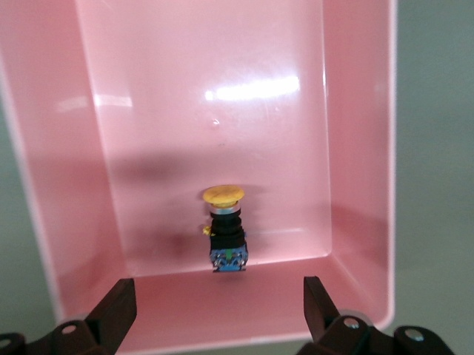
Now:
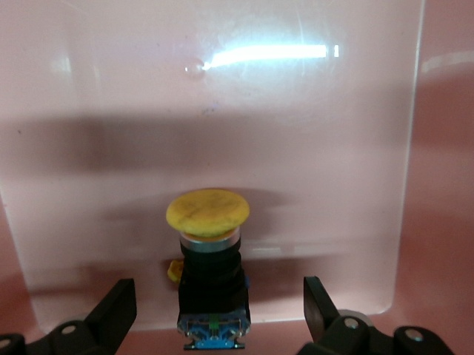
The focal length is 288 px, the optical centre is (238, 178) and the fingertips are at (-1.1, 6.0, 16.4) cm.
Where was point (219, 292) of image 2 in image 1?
[231, 237]
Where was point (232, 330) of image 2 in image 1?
[238, 259]
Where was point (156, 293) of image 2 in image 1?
[196, 245]
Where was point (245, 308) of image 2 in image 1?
[245, 247]
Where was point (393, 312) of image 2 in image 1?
[333, 255]
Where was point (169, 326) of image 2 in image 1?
[203, 267]
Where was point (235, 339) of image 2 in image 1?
[240, 264]
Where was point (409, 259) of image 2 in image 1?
[337, 227]
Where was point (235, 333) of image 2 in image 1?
[240, 261]
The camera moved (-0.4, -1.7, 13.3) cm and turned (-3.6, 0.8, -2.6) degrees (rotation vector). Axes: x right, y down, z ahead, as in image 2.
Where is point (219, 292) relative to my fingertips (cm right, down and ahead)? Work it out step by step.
In image 1: (231, 237)
Lens distortion: small
Corrected for the turn = (231, 237) rotated by (3.6, -0.8, 2.6) degrees = (225, 218)
Disparity in y = 218 - 292 = -74 px
Pixels from centre = 218 - 178 = 40 px
Depth = (focal length * move down - pixels from centre * move ahead) / disparity = (288 * (-1.7) - 40 * 13.3) / (-74) = (-489.6 - 532) / (-74) = -1021.6 / (-74) = 13.8 cm
Right of the camera = (x - centre x) * depth / focal length = (219 - 238) * 13.8 / 288 = -0.9 cm
Down from the camera = (y - centre y) * depth / focal length = (292 - 178) * 13.8 / 288 = 5.5 cm
From the fingertips = (right, down, depth) - fingertips = (-0.9, 5.5, 13.8) - (-1.1, 6.0, 16.4) = (0.2, -0.5, -2.6) cm
Between the fingers? maybe
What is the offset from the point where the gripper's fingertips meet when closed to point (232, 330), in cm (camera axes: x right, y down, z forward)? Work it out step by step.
In image 1: (238, 259)
Lens distortion: small
Corrected for the turn = (238, 259) rotated by (3.6, -0.8, 2.6) degrees = (231, 240)
Disparity in y = 240 - 330 = -90 px
Pixels from centre = 240 - 178 = 62 px
Depth = (focal length * move down - pixels from centre * move ahead) / disparity = (288 * (-1.7) - 62 * 13.3) / (-90) = (-489.6 - 824.6) / (-90) = -1314.2 / (-90) = 14.6 cm
Right of the camera = (x - centre x) * depth / focal length = (232 - 238) * 14.6 / 288 = -0.3 cm
Down from the camera = (y - centre y) * depth / focal length = (330 - 178) * 14.6 / 288 = 7.7 cm
From the fingertips = (right, down, depth) - fingertips = (-0.3, 7.7, 14.6) - (-1.1, 6.0, 16.4) = (0.8, 1.7, -1.8) cm
Between the fingers? maybe
